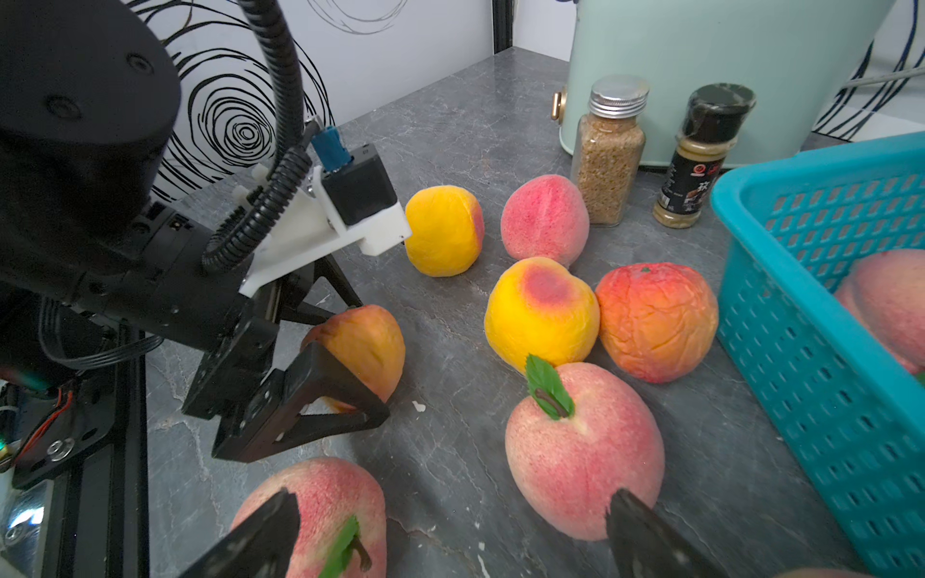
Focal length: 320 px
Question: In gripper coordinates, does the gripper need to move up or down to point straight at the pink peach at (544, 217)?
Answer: It's up.

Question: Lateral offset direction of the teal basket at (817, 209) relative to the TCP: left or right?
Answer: right

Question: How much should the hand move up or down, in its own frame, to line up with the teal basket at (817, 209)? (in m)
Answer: Go 0.039 meters up.

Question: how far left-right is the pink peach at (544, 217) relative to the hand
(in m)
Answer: About 0.069 meters to the right.

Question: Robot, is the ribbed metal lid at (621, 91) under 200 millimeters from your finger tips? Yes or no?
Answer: No

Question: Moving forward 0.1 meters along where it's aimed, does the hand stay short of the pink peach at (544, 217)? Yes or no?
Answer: Yes

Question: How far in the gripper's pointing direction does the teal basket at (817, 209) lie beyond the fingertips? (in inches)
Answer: 5.4 inches.

